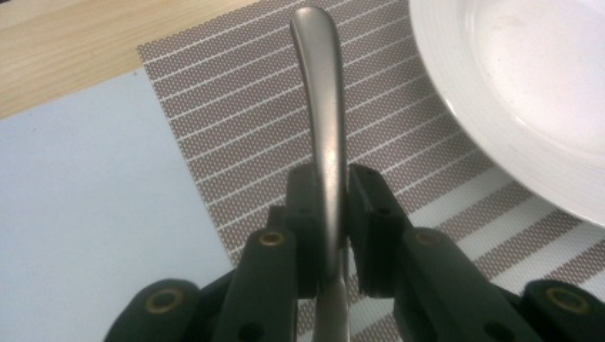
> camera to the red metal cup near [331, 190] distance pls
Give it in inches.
I don't see a red metal cup.
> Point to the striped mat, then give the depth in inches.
[236, 121], 6.4 in
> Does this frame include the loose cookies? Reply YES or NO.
NO
